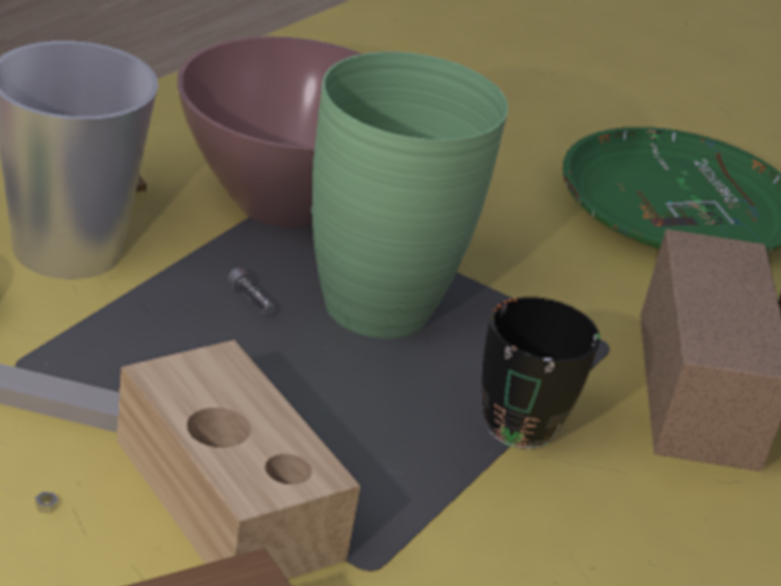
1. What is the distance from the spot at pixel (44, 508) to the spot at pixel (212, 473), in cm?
8.9
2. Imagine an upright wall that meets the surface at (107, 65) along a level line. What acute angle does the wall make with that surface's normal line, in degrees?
83
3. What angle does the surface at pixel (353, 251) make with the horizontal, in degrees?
82
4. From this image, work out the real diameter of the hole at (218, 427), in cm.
3.0
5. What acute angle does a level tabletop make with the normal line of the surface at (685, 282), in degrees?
90
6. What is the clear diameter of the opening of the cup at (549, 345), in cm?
5.2
